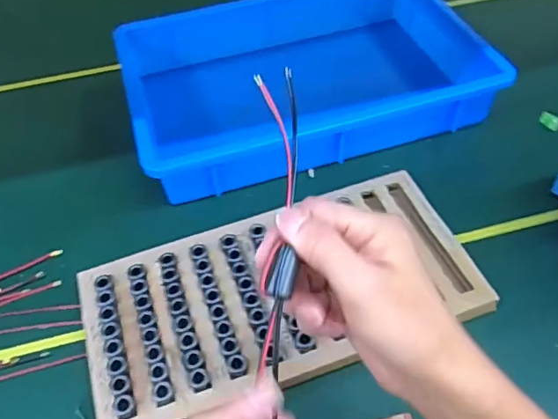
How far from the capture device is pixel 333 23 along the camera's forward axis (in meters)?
0.749

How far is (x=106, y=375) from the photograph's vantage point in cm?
44.6

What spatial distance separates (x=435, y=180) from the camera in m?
0.649

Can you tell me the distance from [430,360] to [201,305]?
25.4 centimetres

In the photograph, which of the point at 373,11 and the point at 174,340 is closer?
the point at 174,340

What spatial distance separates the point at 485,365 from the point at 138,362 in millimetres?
288

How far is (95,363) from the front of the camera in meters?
0.453

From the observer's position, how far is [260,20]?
0.739 meters

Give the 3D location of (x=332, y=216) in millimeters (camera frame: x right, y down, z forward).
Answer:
(30, 4, 297)

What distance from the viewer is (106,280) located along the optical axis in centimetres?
49.4

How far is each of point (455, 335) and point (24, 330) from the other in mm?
410

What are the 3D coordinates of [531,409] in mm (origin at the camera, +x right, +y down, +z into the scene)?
(132, 105, 277)

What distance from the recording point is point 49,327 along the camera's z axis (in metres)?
0.506

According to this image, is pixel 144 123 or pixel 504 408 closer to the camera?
pixel 504 408

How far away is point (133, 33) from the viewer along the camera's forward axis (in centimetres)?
69.0

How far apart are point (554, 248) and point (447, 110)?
0.611 ft

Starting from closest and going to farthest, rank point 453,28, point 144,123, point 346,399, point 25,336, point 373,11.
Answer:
point 346,399 → point 25,336 → point 144,123 → point 453,28 → point 373,11

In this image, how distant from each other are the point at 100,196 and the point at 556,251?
19.38 inches

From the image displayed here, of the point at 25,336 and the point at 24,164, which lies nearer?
the point at 25,336

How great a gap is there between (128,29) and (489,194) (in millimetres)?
504

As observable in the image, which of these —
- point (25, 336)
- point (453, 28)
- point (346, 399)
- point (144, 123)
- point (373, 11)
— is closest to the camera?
point (346, 399)

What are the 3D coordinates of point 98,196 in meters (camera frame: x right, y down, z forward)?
(-0.212, -0.015, 0.612)

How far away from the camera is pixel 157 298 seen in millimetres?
481
